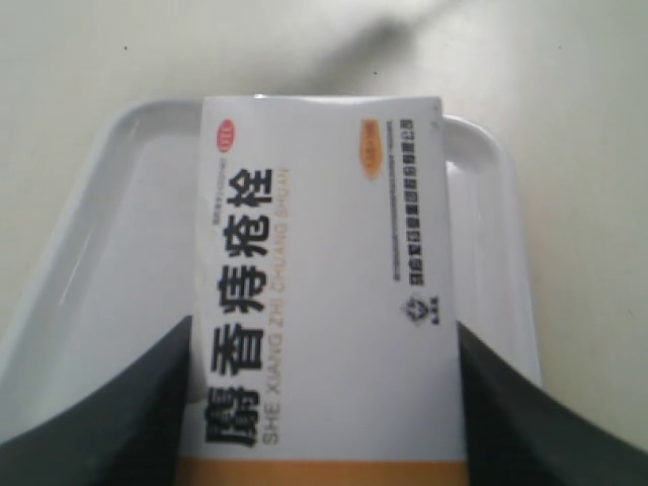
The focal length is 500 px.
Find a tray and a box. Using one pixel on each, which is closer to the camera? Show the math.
Tray: pixel (111, 288), depth ≈ 20.2 cm
Box: pixel (325, 299), depth ≈ 9.4 cm
Depths: 9.4 < 20.2
Answer: box
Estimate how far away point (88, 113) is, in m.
0.255
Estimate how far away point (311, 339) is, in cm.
9.2
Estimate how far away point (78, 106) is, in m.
0.258
